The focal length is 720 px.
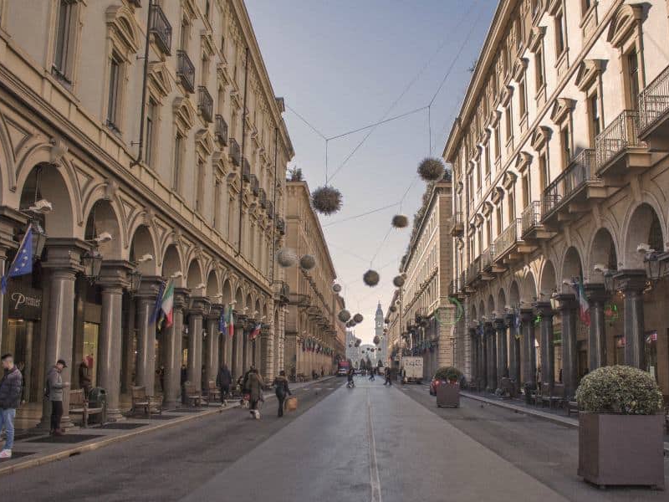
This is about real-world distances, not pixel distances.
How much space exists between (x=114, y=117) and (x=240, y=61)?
20196 mm

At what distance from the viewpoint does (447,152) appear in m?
59.7

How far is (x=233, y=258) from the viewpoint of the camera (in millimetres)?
37644

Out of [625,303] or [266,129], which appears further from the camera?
[266,129]

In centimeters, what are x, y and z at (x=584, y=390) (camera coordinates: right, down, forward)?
(350, 195, 992)

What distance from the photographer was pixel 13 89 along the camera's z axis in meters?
14.2

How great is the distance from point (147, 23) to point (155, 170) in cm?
483

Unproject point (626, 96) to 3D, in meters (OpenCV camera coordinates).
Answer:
(8.66, -4.57, 20.92)

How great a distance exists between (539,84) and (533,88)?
805 mm

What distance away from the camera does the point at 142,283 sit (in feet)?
79.6

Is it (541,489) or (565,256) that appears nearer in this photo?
(541,489)

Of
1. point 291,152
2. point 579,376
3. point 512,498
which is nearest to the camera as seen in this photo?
point 512,498

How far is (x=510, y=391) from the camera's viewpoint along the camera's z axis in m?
34.8

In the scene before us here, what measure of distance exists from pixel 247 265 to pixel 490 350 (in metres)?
15.3

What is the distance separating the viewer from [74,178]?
17.8 m

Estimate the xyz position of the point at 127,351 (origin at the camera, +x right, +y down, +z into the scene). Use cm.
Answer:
(-889, 433, 3132)

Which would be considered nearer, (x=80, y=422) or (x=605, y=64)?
(x=80, y=422)

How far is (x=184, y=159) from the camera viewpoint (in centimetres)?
2870

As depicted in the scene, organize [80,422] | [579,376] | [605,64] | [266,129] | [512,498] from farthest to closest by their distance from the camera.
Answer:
[266,129] → [579,376] → [605,64] → [80,422] → [512,498]

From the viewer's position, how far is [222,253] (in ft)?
114

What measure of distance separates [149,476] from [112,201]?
1099 cm

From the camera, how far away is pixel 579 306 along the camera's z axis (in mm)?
27666

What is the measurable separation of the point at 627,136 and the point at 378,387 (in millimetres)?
39982
